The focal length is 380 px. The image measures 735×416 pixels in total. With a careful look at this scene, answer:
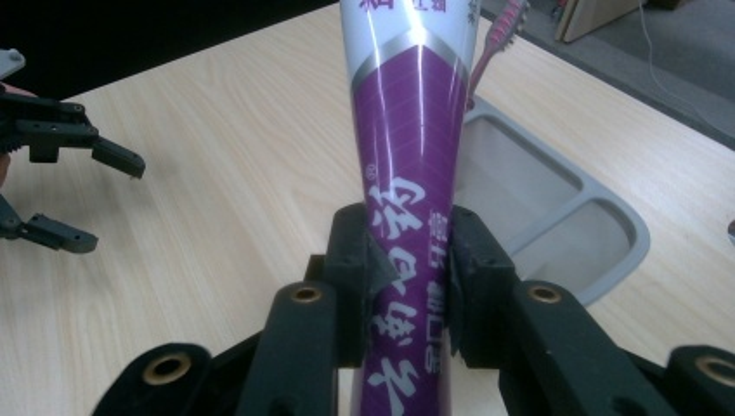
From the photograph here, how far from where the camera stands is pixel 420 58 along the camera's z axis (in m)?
0.081

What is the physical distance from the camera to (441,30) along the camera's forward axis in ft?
0.268

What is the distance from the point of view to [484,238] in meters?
0.084

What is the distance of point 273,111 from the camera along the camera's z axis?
0.404 m

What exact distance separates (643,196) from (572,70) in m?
0.189

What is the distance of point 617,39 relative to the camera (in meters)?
1.612

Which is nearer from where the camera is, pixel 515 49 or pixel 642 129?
pixel 642 129

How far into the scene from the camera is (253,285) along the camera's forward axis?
28.7 cm

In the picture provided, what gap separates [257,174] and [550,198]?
0.823 feet

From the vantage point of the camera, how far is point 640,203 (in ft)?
1.050

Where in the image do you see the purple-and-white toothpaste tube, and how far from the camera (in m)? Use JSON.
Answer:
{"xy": [408, 146], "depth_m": 0.082}

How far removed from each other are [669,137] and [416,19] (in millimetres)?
405

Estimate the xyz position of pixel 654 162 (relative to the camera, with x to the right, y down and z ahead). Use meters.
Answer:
(0.267, -0.042, 0.347)

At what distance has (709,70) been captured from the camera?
146.2 cm

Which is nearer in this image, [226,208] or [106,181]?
[226,208]

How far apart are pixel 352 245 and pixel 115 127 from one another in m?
0.426

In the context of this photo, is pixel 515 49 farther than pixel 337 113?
Yes

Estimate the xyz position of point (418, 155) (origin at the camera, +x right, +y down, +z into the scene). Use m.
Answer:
(0.011, -0.011, 0.082)
